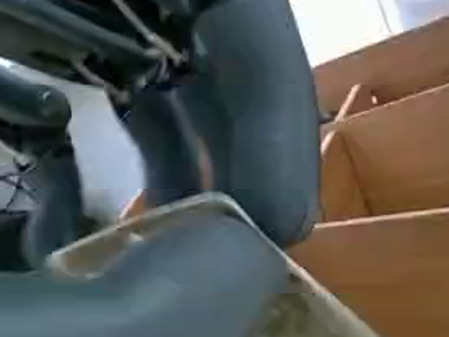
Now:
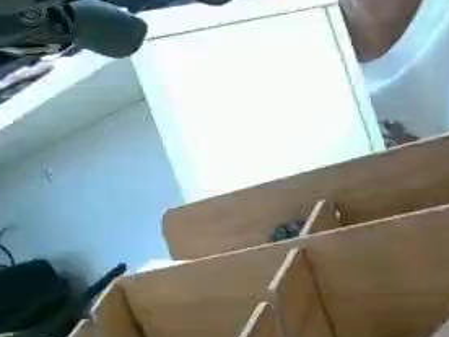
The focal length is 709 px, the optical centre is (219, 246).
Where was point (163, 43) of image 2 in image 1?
out of view
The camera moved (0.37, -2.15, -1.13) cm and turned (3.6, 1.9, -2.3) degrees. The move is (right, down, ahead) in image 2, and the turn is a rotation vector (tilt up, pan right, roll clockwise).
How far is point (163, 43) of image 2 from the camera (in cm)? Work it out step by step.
In image 1: out of view, so can't triangulate
Depth by eye ≈ 39.2 cm
